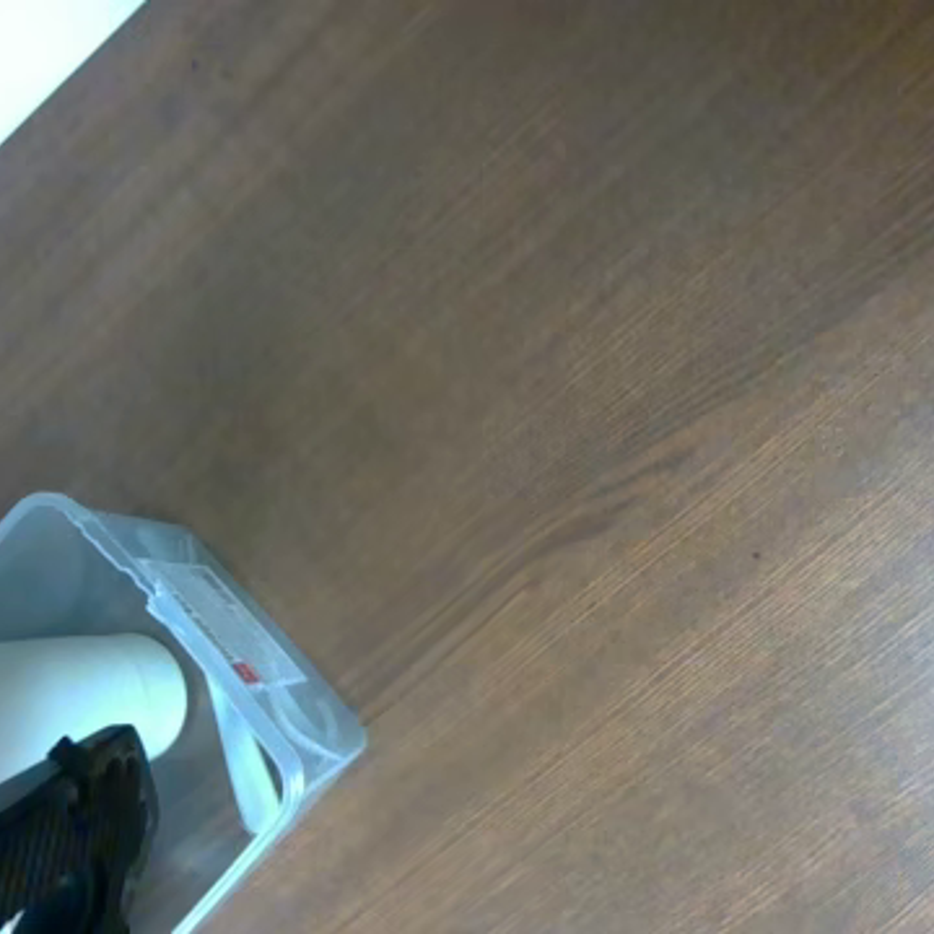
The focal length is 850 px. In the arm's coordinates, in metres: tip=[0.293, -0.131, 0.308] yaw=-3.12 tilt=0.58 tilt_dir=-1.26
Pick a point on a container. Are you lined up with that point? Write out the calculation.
Container: at (79, 572)
Spot straight below the gripper: (683, 617)
Offset right in the image ≈ -0.307 m
Offset up in the image ≈ 0.021 m
Image right, in the arm's axes = (cos(yaw), sin(yaw)) = (cos(-3.12), sin(-3.12)) = (-1.000, -0.022)
Image up, in the arm's axes = (-sin(yaw), cos(yaw)) = (0.022, -1.000)
Move = offset right * image right + offset up * image up = -0.307 * (-1.000, -0.022) + 0.021 * (0.022, -1.000) = (0.307, -0.014) m
New position = tip + move = (0.293, -0.131) + (0.307, -0.014) = (0.600, -0.145) m
Length of the move = sqrt(0.307^2 + (-0.014)^2) = 0.307 m
Lined up (within 0.02 m)? 0.307 >= 0.02, so no
